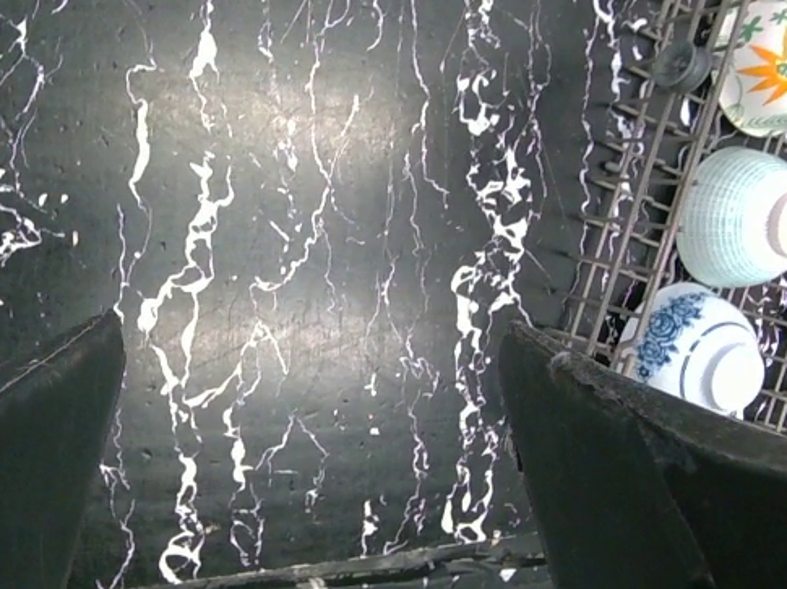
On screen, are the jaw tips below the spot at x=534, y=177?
yes
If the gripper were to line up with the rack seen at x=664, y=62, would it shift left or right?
right
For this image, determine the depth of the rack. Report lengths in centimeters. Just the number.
40.8
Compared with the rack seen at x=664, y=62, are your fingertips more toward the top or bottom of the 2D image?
bottom
